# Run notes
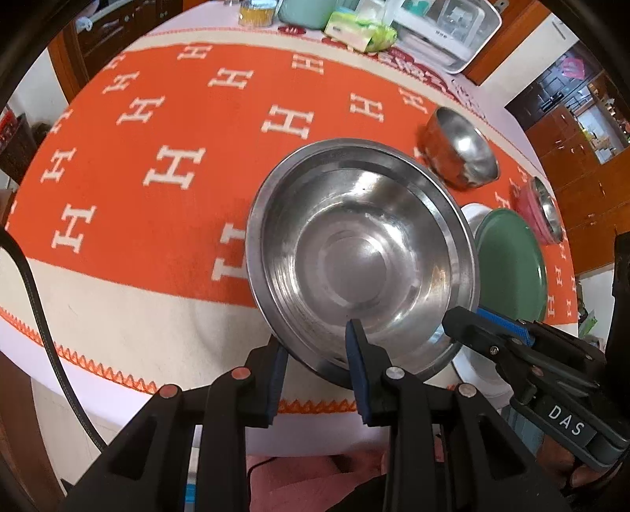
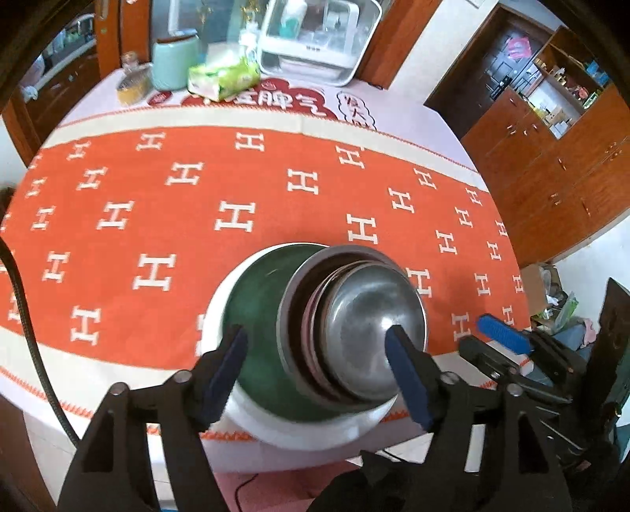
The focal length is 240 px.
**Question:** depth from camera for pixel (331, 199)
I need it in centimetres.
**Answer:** 34.5

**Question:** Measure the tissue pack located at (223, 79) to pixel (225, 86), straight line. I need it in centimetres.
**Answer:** 1.7

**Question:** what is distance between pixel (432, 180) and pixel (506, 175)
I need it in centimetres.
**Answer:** 174.6

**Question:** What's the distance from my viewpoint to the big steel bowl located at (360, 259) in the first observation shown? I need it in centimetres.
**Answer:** 17.5

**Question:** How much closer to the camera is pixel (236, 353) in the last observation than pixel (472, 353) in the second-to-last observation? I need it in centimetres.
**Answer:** 7.6

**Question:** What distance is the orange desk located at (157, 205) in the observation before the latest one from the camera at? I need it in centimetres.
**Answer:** 16.1

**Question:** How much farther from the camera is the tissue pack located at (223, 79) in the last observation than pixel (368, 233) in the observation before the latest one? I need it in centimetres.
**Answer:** 15.4

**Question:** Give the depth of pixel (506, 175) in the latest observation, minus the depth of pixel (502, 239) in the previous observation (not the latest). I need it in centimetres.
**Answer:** 120.8

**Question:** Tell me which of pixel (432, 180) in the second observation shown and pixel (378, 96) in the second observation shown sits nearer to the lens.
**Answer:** pixel (432, 180) in the second observation shown

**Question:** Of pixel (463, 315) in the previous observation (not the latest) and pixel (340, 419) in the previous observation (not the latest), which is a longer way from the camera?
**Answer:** pixel (340, 419) in the previous observation (not the latest)

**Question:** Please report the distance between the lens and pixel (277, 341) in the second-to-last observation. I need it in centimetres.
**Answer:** 10.2

